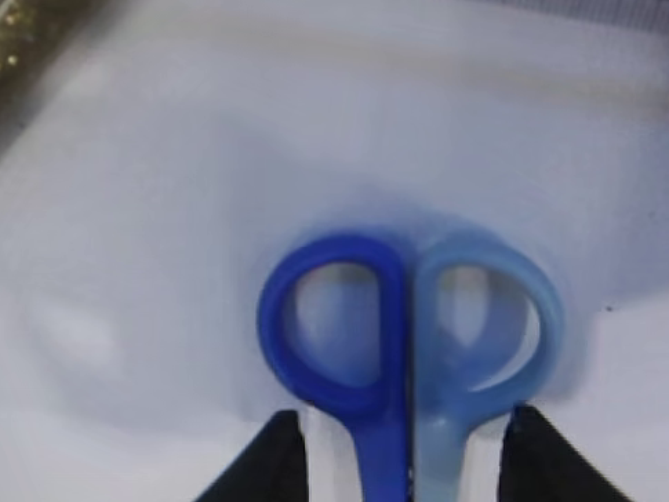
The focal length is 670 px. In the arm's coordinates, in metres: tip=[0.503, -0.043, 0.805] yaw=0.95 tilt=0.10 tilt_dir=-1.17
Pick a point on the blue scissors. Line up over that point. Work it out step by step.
Blue scissors: at (410, 443)
Spot straight below the gripper: (400, 412)
Offset right in the image ≈ 0.002 m
Offset up in the image ≈ -0.007 m
Image right, in the arm's axes = (cos(yaw), sin(yaw)) = (cos(0.95), sin(0.95)) = (0.582, 0.813)
Image up, in the arm's axes = (-sin(yaw), cos(yaw)) = (-0.813, 0.582)
Move = offset right × image right + offset up × image up = 0.002 × (0.582, 0.813) + (-0.007) × (-0.813, 0.582) = (0.007, -0.002) m
New position = tip + move = (0.503, -0.043) + (0.007, -0.002) = (0.510, -0.045) m
Distance to move = √(0.007² + (-0.002)²) = 0.007 m
Lined up already (within 0.02 m)? 0.007 < 0.02, so yes
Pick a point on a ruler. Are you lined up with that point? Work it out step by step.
Ruler: at (653, 7)
Spot straight below the gripper: (400, 412)
Offset right in the image ≈ 0.036 m
Offset up in the image ≈ 0.069 m
Image right, in the arm's axes = (cos(yaw), sin(yaw)) = (cos(0.95), sin(0.95)) = (0.582, 0.813)
Image up, in the arm's axes = (-sin(yaw), cos(yaw)) = (-0.813, 0.582)
Move = offset right × image right + offset up × image up = 0.036 × (0.582, 0.813) + 0.069 × (-0.813, 0.582) = (-0.035, 0.069) m
New position = tip + move = (0.503, -0.043) + (-0.035, 0.069) = (0.468, 0.026) m
Distance to move = √((-0.035)² + 0.069²) = 0.077 m
Lined up (within 0.02 m)? 0.077 ≥ 0.02, so no
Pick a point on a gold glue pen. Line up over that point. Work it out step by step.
Gold glue pen: at (18, 22)
Spot straight below the gripper: (400, 412)
Offset right in the image ≈ -0.054 m
Offset up in the image ≈ 0.066 m
Image right, in the arm's axes = (cos(yaw), sin(yaw)) = (cos(0.95), sin(0.95)) = (0.582, 0.813)
Image up, in the arm's axes = (-sin(yaw), cos(yaw)) = (-0.813, 0.582)
Move = offset right × image right + offset up × image up = -0.054 × (0.582, 0.813) + 0.066 × (-0.813, 0.582) = (-0.085, -0.005) m
New position = tip + move = (0.503, -0.043) + (-0.085, -0.005) = (0.418, -0.048) m
Distance to move = √((-0.085)² + (-0.005)²) = 0.085 m
Lined up already (within 0.02 m)? 0.085 ≥ 0.02, so no
